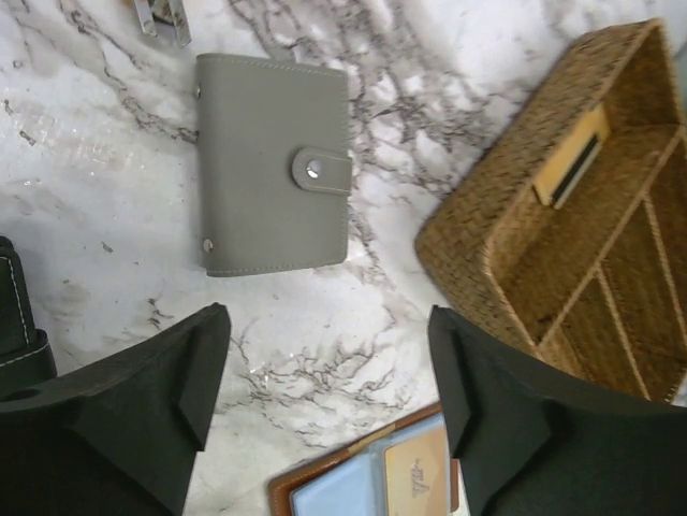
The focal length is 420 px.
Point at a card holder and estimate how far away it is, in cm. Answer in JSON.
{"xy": [273, 117], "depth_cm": 20.5}
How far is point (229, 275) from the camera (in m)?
0.209
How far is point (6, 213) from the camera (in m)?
0.173
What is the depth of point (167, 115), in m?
0.199
